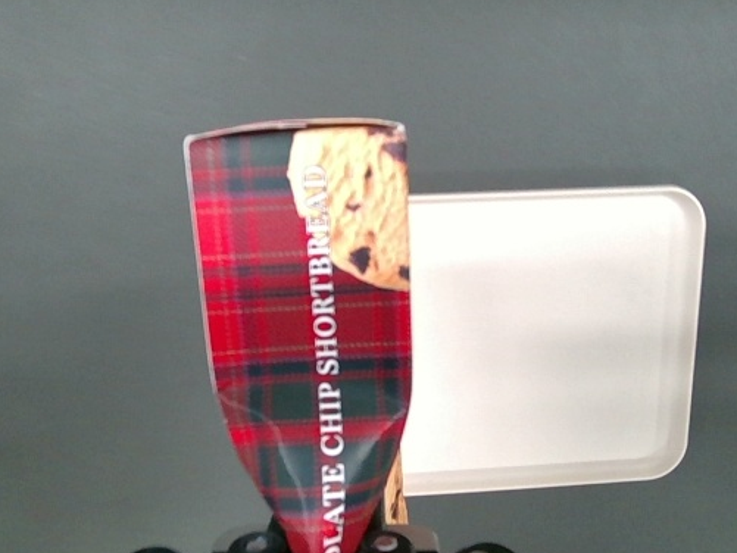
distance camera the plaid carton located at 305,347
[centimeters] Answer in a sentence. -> The camera sees the plaid carton located at 305,347 at a depth of 11.1 cm.
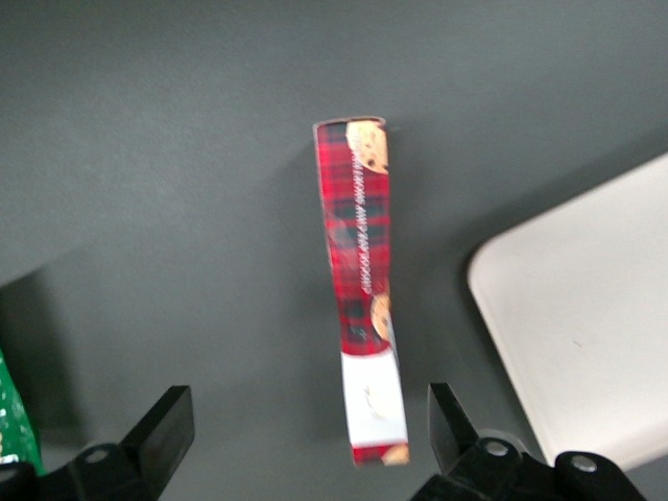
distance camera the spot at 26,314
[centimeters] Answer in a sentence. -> The camera sees the spot at 26,314 at a depth of 34.5 cm.
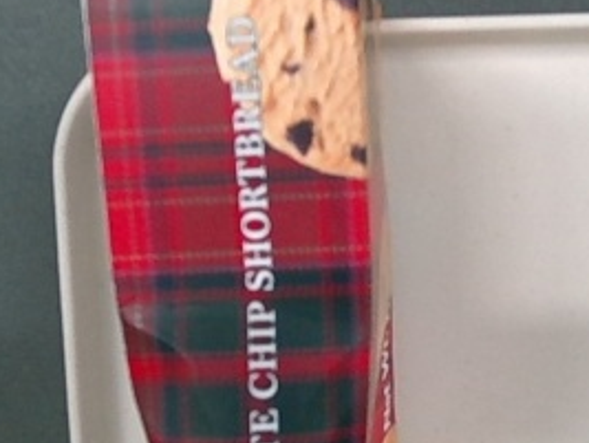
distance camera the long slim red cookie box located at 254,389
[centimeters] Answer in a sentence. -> The camera sees the long slim red cookie box located at 254,389 at a depth of 12.4 cm.
